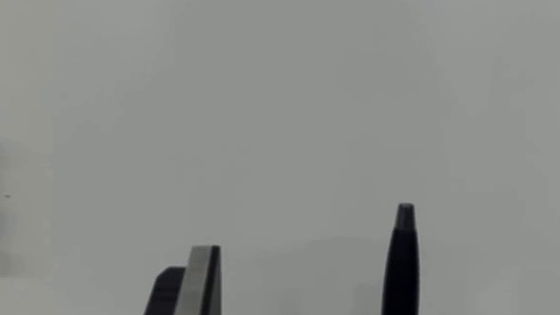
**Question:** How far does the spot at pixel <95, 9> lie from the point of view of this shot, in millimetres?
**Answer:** 214mm

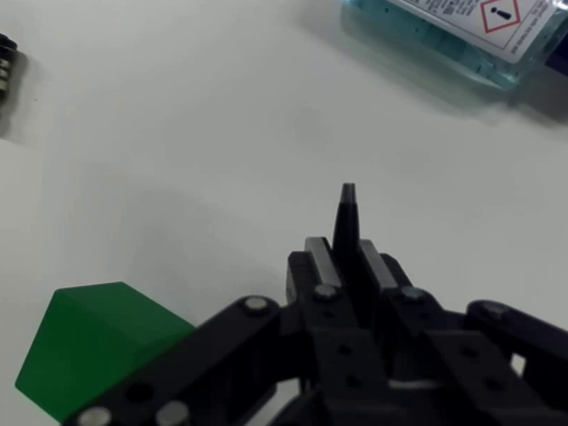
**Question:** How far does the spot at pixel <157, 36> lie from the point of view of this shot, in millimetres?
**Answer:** 248mm

